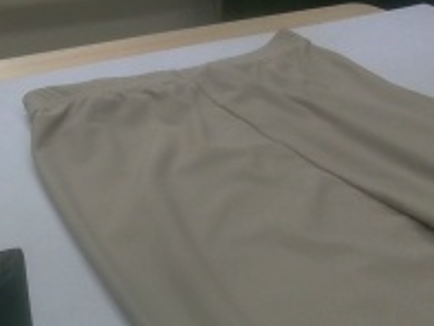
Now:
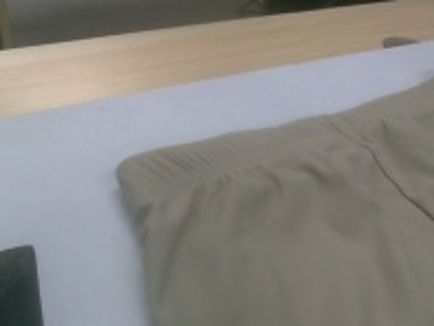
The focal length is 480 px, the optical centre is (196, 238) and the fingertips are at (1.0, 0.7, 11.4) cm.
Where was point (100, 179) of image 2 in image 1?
[11, 106]
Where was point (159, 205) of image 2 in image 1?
[43, 110]
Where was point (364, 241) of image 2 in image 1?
[180, 126]
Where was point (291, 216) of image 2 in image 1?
[129, 113]
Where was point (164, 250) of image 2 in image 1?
[43, 128]
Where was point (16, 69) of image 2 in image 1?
out of view
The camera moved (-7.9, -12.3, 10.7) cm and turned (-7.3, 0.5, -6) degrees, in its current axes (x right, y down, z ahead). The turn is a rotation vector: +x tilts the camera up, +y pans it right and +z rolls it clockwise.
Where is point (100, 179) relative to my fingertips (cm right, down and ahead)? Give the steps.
Same point in image 1: (11, 106)
Lens distortion: small
With the camera's turn undone = (11, 106) rotated by (7.3, -0.5, 6) degrees = (16, 17)
Shift in y = 17 - 179 = -162 px
Pixels from centre = 17 - 238 = -221 px
Depth = (focal length × move down - pixels from centre × move ahead) / shift = (480 × (-12.3) - (-221) × 10.7) / (-162) = (-5904 - (-2364.7)) / (-162) = -3539.3 / (-162) = 21.8 cm
Right of the camera = (x - centre x) × depth / focal length = (100 - 196) × 21.8 / 480 = -4.4 cm
Down from the camera = (y - centre y) × depth / focal length = (179 - 238) × 21.8 / 480 = -2.7 cm
Offset = (right, down, depth) - fingertips = (-4.4, -2.7, 21.8) - (1.0, 0.7, 11.4) = (-5.4, -3.4, 10.4) cm
Would closing now pinch that exact spot? no
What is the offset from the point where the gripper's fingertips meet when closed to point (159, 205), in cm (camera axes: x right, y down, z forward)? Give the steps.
Same point in image 1: (43, 110)
Lens distortion: small
With the camera's turn undone = (43, 110) rotated by (7.3, -0.5, 6) degrees = (49, 25)
Shift in y = 25 - 205 = -180 px
Pixels from centre = 25 - 238 = -213 px
Depth = (focal length × move down - pixels from centre × move ahead) / shift = (480 × (-12.3) - (-213) × 10.7) / (-180) = (-5904 - (-2279.1)) / (-180) = -3624.9 / (-180) = 20.1 cm
Right of the camera = (x - centre x) × depth / focal length = (159 - 196) × 20.1 / 480 = -1.5 cm
Down from the camera = (y - centre y) × depth / focal length = (205 - 238) × 20.1 / 480 = -1.4 cm
Offset = (right, down, depth) - fingertips = (-1.5, -1.4, 20.1) - (1.0, 0.7, 11.4) = (-2.5, -2.1, 8.7) cm
Would closing now pinch that exact spot? no
